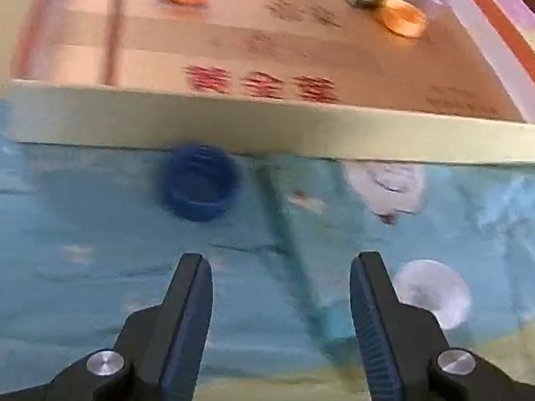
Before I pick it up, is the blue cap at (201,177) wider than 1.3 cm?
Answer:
yes
